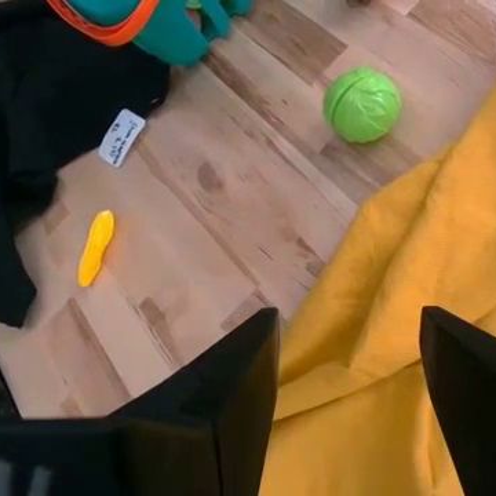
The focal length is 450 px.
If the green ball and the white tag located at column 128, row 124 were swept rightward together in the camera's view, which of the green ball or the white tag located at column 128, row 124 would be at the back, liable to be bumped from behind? the white tag
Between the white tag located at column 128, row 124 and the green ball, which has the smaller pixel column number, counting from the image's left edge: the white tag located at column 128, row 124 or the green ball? the white tag
